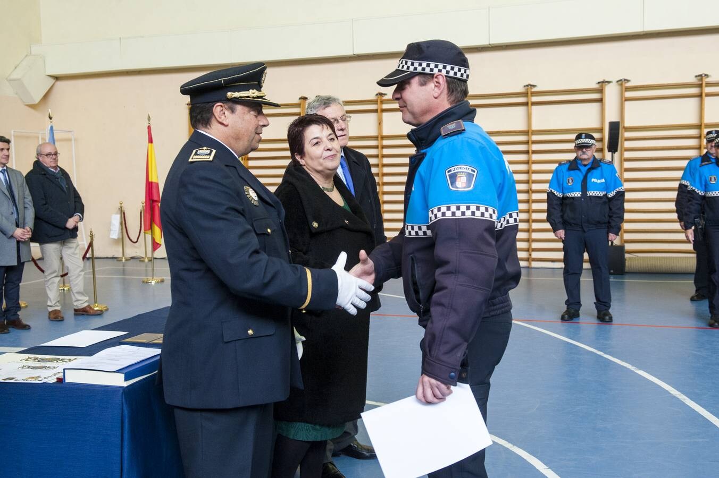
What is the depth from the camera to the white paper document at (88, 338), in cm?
236.9
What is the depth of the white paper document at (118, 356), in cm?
198.6
